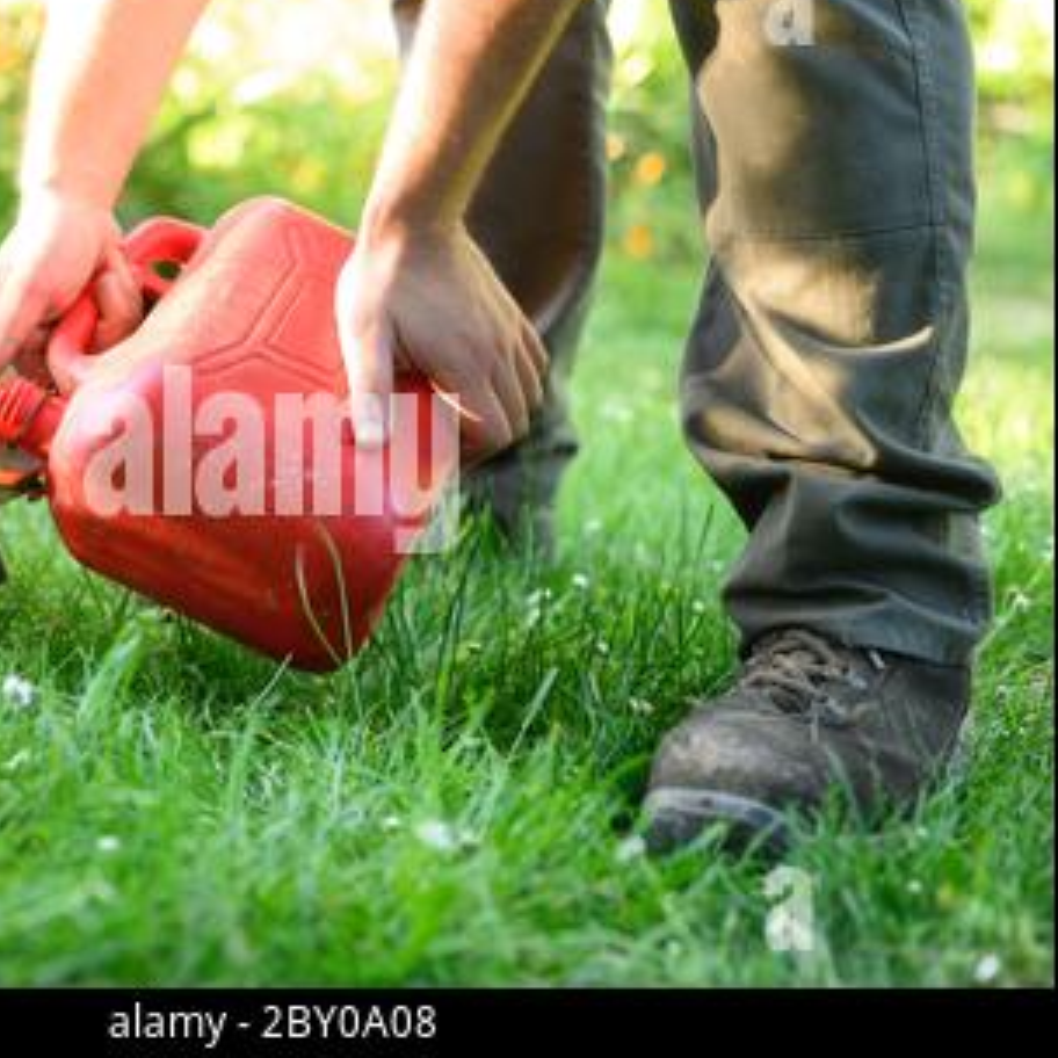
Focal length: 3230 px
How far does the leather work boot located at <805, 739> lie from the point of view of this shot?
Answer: Somewhere near 2.14 m.
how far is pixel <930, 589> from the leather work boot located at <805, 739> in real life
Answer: About 0.15 m apart.
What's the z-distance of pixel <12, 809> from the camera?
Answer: Estimated at 2.05 m.
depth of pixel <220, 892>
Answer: Estimated at 1.93 m.
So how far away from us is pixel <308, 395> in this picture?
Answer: I'd estimate 2.23 m.
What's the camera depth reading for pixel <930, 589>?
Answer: 2.21 m or so.
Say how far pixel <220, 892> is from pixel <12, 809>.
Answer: The distance is about 0.19 m.
